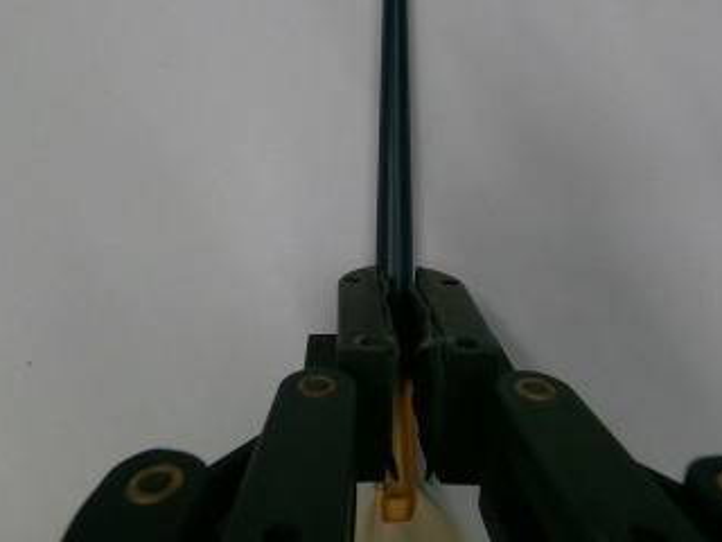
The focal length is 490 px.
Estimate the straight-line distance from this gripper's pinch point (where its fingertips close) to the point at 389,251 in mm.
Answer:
18

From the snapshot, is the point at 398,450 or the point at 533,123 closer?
the point at 398,450

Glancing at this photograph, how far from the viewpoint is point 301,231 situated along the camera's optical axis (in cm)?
11.4

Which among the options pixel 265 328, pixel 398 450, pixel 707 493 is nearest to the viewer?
pixel 707 493

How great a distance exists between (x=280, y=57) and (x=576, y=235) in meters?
0.082

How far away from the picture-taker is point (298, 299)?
0.366 feet

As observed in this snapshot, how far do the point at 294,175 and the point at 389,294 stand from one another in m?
0.042

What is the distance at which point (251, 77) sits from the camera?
0.392ft

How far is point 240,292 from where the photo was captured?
0.112m

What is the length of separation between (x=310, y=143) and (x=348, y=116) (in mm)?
11

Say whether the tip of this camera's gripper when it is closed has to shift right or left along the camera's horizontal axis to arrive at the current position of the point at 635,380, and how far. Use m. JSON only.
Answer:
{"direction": "right", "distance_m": 0.054}

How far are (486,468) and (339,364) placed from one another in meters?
0.027

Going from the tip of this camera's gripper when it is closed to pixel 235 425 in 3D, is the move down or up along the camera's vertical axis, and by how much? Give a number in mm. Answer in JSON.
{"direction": "down", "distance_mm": 28}

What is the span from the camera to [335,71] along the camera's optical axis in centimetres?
11.9

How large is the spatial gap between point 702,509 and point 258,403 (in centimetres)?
8.1

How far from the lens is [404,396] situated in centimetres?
8.9

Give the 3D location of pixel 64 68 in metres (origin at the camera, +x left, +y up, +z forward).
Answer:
(0.075, 0.051, 0.121)

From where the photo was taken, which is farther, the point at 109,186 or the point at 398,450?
the point at 109,186

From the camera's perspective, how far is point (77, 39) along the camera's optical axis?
122mm

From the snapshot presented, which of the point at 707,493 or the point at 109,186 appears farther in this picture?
the point at 109,186

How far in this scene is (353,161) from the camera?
0.116 m

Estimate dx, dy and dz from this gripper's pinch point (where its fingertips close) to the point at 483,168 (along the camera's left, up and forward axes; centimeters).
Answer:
(-2.3, 3.0, 0.2)

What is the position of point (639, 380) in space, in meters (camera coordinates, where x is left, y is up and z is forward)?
(-0.060, -0.024, 0.108)

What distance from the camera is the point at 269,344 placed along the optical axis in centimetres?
11.0

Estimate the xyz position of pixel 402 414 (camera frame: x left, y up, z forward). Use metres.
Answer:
(-0.007, -0.026, 0.089)

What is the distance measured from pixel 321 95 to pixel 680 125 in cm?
8.4

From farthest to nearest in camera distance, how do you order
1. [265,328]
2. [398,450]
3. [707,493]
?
1. [265,328]
2. [398,450]
3. [707,493]
